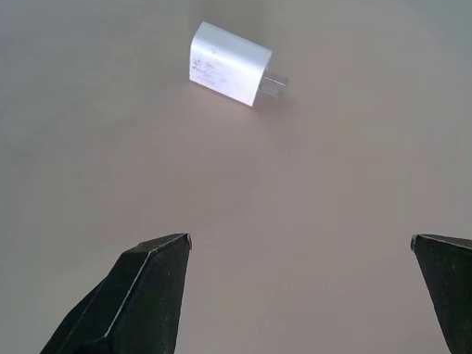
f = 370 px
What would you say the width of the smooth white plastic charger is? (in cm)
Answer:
Close to 4 centimetres.
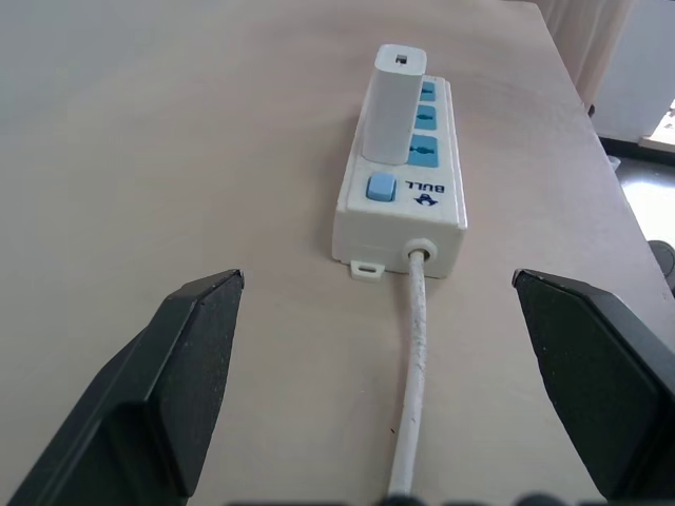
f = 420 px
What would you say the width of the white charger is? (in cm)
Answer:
Close to 2 centimetres.
